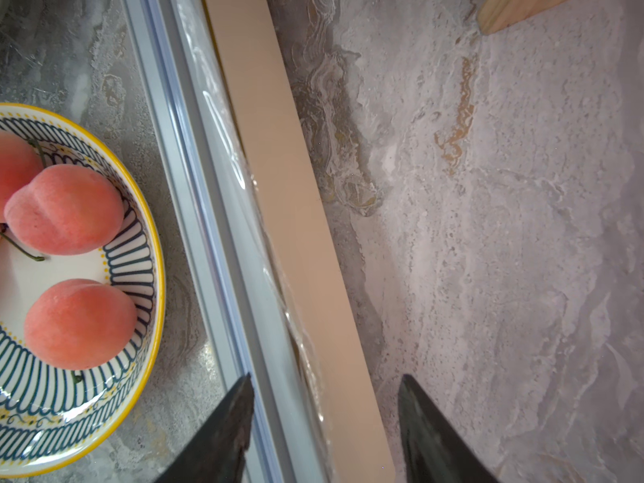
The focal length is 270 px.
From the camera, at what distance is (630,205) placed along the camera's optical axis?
16.6 centimetres

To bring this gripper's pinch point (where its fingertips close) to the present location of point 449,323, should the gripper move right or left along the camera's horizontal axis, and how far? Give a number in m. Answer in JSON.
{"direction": "right", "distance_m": 0.082}

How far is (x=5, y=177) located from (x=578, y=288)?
34.3 cm

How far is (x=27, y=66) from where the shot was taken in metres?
0.196

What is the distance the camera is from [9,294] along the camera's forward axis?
0.191 m

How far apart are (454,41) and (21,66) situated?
1.009 ft

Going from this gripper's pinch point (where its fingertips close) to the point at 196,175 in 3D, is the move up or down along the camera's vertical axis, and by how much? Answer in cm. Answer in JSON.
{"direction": "up", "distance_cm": 7.6}

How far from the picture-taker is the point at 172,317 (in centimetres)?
18.9

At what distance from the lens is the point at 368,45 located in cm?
17.7

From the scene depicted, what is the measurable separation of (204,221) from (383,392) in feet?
0.490

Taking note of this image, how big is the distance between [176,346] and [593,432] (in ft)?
0.899

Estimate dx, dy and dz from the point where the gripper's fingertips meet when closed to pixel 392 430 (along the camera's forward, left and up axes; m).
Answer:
(0.084, -0.045, -0.067)

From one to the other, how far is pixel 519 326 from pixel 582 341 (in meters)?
0.038

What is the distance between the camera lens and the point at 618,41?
0.165m

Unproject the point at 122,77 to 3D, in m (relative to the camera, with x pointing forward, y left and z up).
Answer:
(0.191, 0.142, 0.109)

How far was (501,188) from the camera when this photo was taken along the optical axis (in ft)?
0.563

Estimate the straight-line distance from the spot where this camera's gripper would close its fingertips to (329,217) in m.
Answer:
0.106

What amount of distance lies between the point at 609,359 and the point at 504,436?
0.257 ft

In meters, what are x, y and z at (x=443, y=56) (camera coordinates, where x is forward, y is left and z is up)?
(0.173, -0.078, 0.112)

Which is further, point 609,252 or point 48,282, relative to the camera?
point 48,282

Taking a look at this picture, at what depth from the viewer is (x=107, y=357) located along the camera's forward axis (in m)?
0.157

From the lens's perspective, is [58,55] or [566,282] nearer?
[566,282]

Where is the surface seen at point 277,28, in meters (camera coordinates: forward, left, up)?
(0.182, 0.030, 0.135)

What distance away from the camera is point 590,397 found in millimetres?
169
